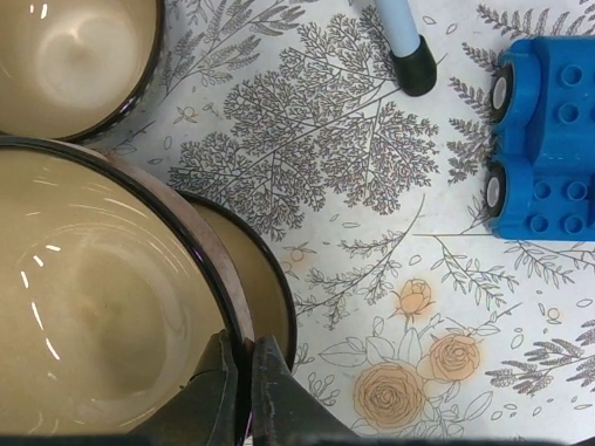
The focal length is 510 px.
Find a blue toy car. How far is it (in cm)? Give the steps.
Position in the image: (566, 88)
Endpoints: (557, 239), (569, 37)
Apparent size = √((569 - 557)² + (239 - 37)²) = 202 px
Real size ≈ 9.1 cm
Distance from the camera = focal length × real size / apparent size = 510 × 9.1 / 202 = 23.0 cm
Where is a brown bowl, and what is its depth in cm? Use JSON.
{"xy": [41, 64], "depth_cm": 26.7}
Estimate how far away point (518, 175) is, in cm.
23.5
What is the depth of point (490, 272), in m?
0.27
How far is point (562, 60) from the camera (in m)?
0.22
